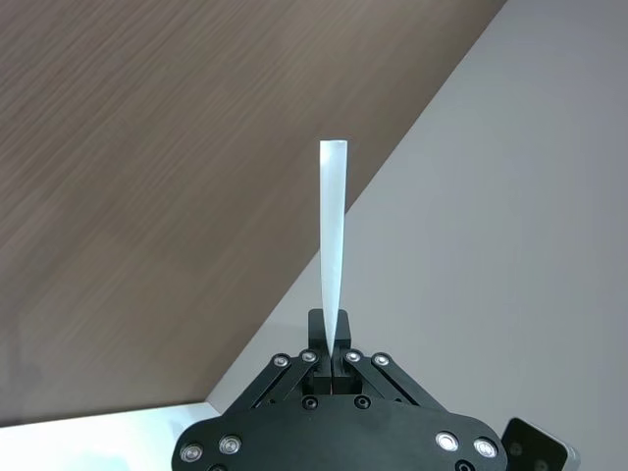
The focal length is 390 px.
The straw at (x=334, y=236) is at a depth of 15.2 cm.
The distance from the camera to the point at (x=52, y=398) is 39.3 cm.
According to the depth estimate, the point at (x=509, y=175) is 60.6 cm from the camera.
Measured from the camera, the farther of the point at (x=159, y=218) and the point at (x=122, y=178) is the point at (x=159, y=218).
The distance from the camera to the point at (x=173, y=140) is 32.5 cm.
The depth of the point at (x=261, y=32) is 33.1 cm.
